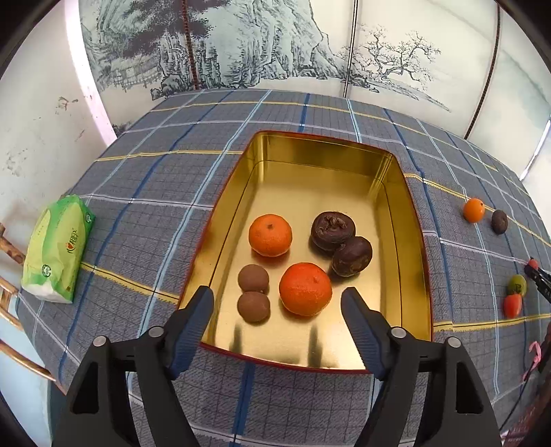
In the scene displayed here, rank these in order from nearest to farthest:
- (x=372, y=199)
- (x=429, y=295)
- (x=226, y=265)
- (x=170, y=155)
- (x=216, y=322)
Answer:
(x=429, y=295) < (x=216, y=322) < (x=226, y=265) < (x=372, y=199) < (x=170, y=155)

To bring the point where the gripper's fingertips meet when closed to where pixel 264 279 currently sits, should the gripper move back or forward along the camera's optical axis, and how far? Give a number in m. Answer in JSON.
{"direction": "forward", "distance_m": 0.035}

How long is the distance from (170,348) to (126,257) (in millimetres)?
183

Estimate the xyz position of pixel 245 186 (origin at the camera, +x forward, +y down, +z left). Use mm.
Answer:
(237, -53, 36)

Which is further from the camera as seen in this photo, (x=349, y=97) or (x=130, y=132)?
(x=349, y=97)

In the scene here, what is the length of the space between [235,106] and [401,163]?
14.23 inches

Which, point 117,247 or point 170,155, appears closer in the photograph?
point 117,247

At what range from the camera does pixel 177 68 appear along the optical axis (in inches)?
19.24

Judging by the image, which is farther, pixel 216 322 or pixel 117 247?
pixel 117 247

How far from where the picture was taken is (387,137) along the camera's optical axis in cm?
34.0

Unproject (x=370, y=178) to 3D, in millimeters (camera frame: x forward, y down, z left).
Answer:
(259, -74, -126)

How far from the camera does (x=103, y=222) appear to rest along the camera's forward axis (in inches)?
8.65

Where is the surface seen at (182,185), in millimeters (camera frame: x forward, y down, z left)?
(254, -62, 123)

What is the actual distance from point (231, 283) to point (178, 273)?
2.14 inches

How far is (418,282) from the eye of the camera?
0.142 m

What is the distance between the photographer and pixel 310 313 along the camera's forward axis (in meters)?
0.147

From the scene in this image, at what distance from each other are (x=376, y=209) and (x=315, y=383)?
198 millimetres

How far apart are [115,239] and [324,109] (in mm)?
453

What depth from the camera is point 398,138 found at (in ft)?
1.121

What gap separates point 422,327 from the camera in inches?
4.68

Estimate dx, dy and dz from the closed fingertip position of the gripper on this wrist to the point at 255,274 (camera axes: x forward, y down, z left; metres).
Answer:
(0.033, -0.002, 0.017)

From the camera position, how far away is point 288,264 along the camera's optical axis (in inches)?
7.56

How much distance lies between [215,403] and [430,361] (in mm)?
151

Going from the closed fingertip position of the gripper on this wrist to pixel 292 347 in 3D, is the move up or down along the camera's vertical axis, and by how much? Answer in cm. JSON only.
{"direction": "down", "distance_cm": 5.6}

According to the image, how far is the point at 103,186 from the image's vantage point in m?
0.263

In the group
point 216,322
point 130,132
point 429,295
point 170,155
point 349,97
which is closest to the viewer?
point 429,295

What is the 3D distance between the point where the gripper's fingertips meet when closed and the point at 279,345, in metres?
0.058
